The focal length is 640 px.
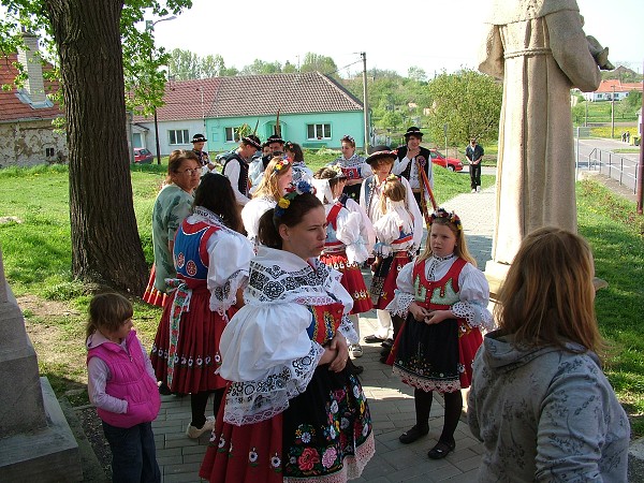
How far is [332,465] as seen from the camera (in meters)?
2.95

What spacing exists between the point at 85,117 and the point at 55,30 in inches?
42.4

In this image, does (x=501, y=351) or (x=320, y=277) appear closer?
(x=501, y=351)

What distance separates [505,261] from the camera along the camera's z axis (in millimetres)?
5270

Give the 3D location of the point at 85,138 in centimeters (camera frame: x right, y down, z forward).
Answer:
(-285, -124, 777)

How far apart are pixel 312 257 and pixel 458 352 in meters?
1.73

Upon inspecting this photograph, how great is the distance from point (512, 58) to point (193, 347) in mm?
3236

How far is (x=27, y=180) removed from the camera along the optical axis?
2650 cm

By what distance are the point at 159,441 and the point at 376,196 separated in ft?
11.2

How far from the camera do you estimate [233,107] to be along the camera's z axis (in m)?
54.7

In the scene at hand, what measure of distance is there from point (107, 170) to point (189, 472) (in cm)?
467

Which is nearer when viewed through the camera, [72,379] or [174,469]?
[174,469]

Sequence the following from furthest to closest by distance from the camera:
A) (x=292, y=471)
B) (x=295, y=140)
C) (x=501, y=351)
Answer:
1. (x=295, y=140)
2. (x=292, y=471)
3. (x=501, y=351)

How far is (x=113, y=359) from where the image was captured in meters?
3.57

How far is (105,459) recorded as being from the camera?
4457 millimetres

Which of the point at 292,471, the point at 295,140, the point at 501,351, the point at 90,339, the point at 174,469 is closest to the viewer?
the point at 501,351

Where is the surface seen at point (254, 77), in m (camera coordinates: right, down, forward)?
(-5.87, -14.32, 56.41)

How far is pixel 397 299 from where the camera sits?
4605 mm

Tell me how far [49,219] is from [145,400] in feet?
40.7

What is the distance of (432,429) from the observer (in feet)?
15.9

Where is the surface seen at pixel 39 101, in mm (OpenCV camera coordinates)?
(-15945, -7897, 36344)

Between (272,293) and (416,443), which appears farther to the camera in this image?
(416,443)

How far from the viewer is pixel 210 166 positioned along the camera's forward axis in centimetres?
1125
